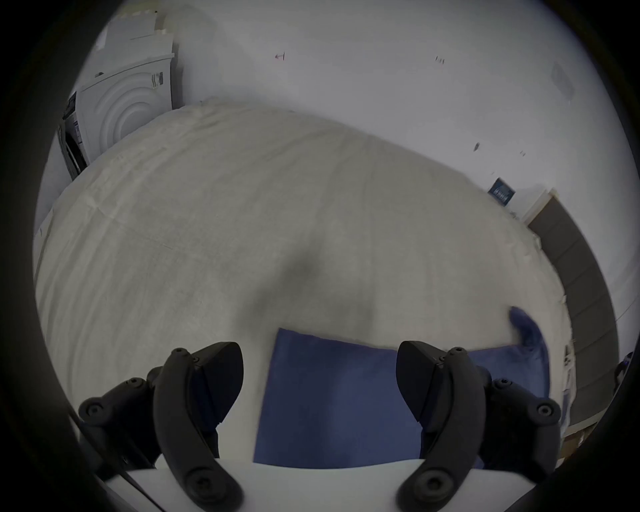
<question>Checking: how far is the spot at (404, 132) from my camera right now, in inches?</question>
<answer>Depth: 26.6 in.</answer>
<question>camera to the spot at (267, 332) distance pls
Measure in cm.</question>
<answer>The spot at (267, 332) sits about 16.6 cm away.</answer>
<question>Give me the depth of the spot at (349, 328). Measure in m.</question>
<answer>0.183 m.</answer>
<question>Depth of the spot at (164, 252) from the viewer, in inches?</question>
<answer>Roughly 7.1 in from the viewpoint.</answer>
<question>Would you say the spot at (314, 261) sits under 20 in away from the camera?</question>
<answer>Yep</answer>
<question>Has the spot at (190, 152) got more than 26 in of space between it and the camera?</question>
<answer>Nope</answer>
